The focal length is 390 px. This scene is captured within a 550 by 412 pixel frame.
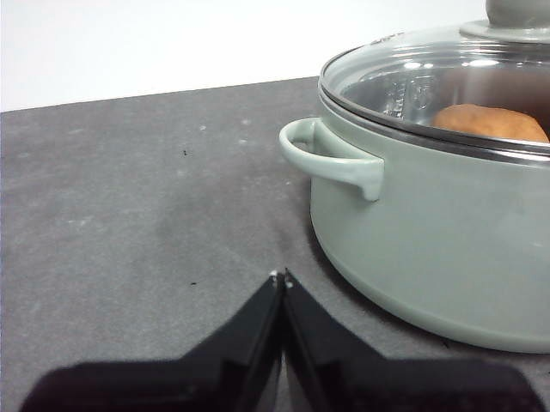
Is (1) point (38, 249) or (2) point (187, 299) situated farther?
(1) point (38, 249)

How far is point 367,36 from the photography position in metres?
0.77

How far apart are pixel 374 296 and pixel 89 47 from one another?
2.136ft

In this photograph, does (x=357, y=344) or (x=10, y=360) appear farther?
(x=10, y=360)

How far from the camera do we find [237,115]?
1.985ft

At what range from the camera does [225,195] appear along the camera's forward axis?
0.41 meters

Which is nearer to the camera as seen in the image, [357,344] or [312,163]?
[357,344]

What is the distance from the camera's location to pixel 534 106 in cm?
29.5

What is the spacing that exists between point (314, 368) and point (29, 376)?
24.9 centimetres

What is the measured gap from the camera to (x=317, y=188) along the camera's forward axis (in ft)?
0.92

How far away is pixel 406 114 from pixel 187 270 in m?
0.23

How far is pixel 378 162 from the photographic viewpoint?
0.20 meters

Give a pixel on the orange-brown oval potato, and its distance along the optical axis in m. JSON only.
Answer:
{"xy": [490, 123], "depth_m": 0.276}

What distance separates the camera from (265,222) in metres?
0.37

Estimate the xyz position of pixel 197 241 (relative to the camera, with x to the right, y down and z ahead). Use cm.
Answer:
(-7.5, 3.1, 34.9)

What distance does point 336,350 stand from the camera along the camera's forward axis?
82mm

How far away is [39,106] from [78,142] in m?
0.22

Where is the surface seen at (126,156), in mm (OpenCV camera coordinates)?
(-199, -64, 503)
